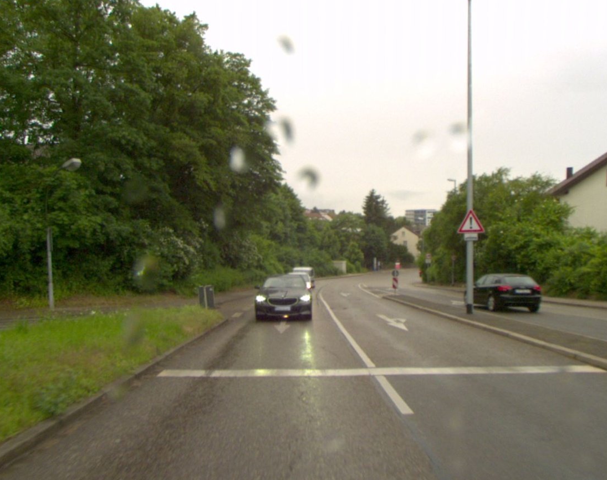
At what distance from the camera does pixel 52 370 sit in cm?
635

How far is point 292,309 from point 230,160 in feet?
55.3

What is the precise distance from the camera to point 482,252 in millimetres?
40614

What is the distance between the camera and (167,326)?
1157 cm

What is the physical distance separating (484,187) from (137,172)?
29.6 metres

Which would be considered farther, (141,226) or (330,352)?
(141,226)

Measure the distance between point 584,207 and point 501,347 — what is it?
126ft

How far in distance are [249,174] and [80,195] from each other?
14958mm

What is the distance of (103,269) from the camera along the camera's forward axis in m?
22.8

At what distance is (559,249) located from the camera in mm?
30429

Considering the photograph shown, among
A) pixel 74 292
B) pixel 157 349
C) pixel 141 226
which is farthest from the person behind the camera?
pixel 141 226

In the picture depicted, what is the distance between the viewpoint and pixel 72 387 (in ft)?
19.6

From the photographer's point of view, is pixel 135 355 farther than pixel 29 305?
No

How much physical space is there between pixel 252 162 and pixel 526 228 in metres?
19.4

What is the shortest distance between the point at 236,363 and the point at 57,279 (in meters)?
14.5

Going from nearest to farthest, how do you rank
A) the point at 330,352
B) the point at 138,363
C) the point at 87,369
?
the point at 87,369 → the point at 138,363 → the point at 330,352

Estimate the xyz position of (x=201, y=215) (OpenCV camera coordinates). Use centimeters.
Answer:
(-678, -157, 3307)

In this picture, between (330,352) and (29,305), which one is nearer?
(330,352)

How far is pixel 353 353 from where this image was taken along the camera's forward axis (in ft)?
33.4

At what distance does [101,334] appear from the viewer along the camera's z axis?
9.53 metres

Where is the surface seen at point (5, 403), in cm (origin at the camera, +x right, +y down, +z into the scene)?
(-304, 165, 494)

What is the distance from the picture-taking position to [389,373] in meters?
8.08

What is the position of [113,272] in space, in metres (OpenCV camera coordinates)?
(-9.48, 1.63, 24.76)
